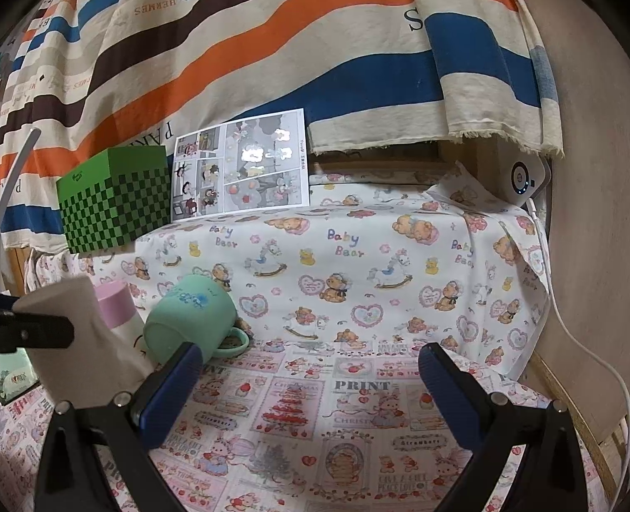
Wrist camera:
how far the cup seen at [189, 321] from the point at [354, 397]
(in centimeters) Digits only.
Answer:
17.3
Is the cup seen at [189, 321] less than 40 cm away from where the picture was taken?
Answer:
yes
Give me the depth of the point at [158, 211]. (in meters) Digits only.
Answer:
0.335
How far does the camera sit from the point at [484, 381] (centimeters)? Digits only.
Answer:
19.1
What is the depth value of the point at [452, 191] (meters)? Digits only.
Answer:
0.303
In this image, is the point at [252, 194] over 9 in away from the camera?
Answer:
yes
